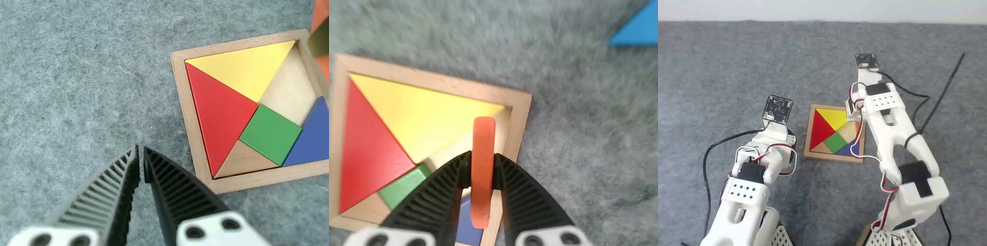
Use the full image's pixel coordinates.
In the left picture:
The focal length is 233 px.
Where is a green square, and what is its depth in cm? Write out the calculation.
Position in the image: (270, 134)
Endpoints: (250, 121), (291, 147)
Size in the image = √((291 - 250)² + (147 - 121)²) = 49 px
True size ≈ 3.4 cm
Depth = focal length · true size / size in the image = 233 · 3.4 / 49 = 16.2 cm
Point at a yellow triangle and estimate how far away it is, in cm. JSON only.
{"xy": [246, 67], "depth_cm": 17.8}
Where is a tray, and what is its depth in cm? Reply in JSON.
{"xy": [182, 102], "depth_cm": 17.4}
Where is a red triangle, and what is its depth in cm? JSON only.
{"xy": [218, 110], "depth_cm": 17.1}
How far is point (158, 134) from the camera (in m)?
0.173
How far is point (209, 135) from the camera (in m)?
0.168
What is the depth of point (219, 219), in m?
0.073
